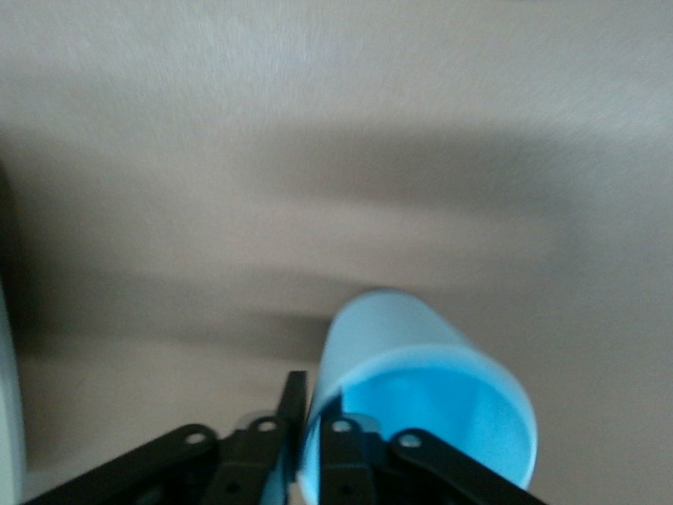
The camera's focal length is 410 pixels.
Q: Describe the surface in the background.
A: It is a plain, smooth greyish-beige surface with soft shadows across it.
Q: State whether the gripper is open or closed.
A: The gripper is nearly closed, with its two fingers close together on either side of the cup's wall.
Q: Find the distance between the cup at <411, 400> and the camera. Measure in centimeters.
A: Close to 20.1 cm.
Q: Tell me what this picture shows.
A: A black gripper has its fingers at the rim of a light blue cup above a plain greyish-beige surface, with the edge of a pale object at the left.
